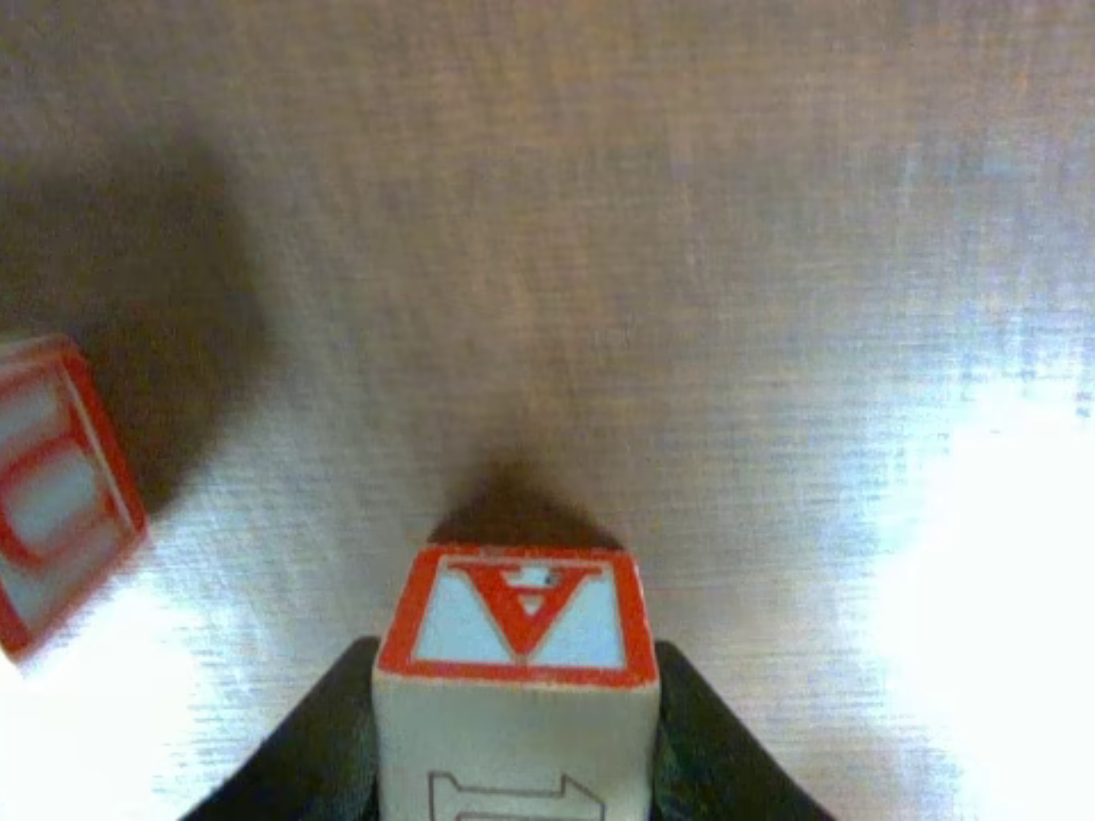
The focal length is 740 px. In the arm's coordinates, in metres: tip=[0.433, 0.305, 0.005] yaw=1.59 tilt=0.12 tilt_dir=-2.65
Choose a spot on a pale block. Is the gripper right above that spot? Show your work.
Pale block: pixel (518, 664)
Where the gripper would land: (507, 679)
Error right in the image ≈ 0.002 m
Error up in the image ≈ 0.016 m
Image right, in the arm's axes = (cos(yaw), sin(yaw)) = (cos(1.59), sin(1.59)) = (-0.019, 1.000)
Image up, in the arm's axes = (-sin(yaw), cos(yaw)) = (-1.000, -0.019)
Move = error right × image right + error up × image up = 0.002 × (-0.019, 1.000) + 0.016 × (-1.000, -0.019) = (-0.016, 0.002) m
New position = tip + move = (0.433, 0.305) + (-0.016, 0.002) = (0.417, 0.307) m
Length of the move = √((-0.016)² + 0.002²) = 0.016 m
Lined up (within 0.02 m)? 0.016 < 0.02, so yes
